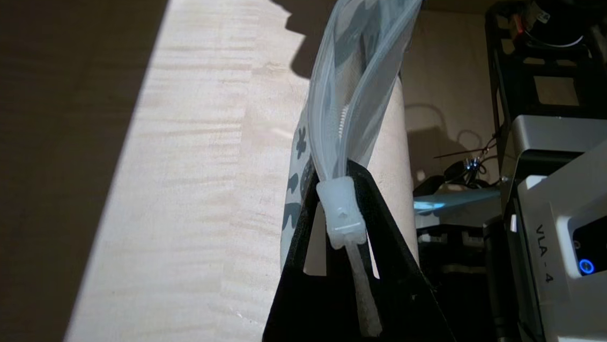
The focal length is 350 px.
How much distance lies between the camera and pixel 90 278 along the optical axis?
20.8 centimetres

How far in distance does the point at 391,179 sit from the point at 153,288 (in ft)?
0.563

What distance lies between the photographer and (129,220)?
0.226m

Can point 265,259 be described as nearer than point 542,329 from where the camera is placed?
Yes

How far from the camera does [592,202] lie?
0.310 metres

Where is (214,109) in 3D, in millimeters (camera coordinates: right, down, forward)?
(-67, -46, 267)

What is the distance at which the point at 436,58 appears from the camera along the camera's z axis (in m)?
1.286

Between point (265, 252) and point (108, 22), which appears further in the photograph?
point (108, 22)

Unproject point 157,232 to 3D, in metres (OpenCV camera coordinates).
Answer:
(-0.093, 0.039, 0.223)

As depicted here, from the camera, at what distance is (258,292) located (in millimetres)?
209

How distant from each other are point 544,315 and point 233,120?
37.2cm

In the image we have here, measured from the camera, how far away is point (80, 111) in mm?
261

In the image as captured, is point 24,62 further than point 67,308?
Yes

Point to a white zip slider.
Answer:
(343, 212)

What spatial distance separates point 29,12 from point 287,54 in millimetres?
222

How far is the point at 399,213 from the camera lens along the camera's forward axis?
23.9 cm

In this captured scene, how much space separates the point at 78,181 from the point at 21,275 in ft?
0.210

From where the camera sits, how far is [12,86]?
0.268 m
